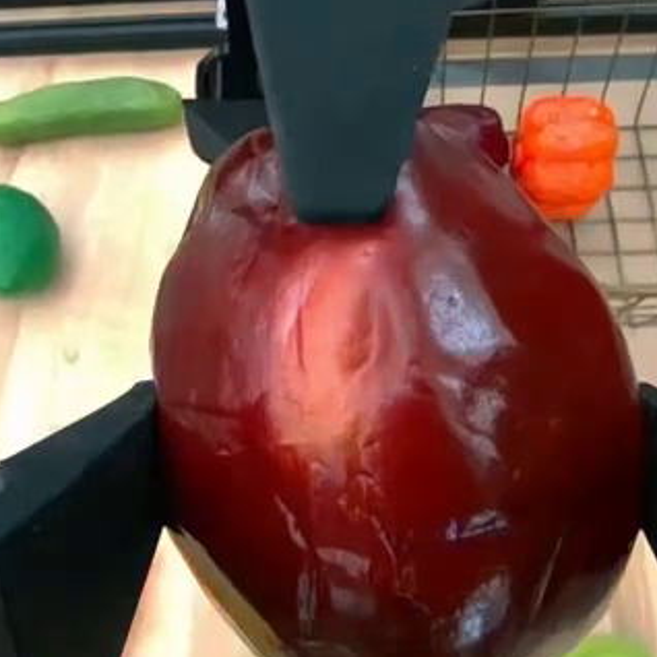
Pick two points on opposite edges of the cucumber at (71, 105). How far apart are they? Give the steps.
Actual size ≈ 4.0 cm
Endpoints: (69, 81), (75, 136)
Size in pixels = √((75 − 69)² + (136 − 81)²) = 55 px
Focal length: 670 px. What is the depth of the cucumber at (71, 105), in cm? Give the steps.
Distance from the camera = focal length × actual size / size in pixels = 670 × 4.0 / 55 = 48.7 cm
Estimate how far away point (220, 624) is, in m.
0.377
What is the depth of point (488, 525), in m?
0.075
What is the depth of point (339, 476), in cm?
7.4
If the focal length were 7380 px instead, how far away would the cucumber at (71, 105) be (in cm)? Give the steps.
Distance from the camera = focal length × actual size / size in pixels = 7380 × 4.0 / 55 = 536.7 cm
